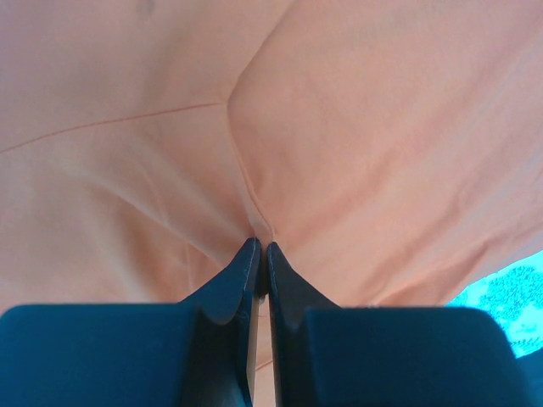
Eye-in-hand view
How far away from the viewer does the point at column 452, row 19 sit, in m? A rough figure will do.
Somewhere near 0.14m.

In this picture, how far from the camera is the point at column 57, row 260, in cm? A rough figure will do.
I'd say 18cm.

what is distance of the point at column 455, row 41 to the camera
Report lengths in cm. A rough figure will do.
Maybe 14cm.

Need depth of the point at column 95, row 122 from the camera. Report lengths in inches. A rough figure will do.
Depth: 6in.

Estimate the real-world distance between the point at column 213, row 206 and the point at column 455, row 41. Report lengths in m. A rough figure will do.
About 0.13m, straight-line.

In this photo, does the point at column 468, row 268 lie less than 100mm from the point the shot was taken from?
No

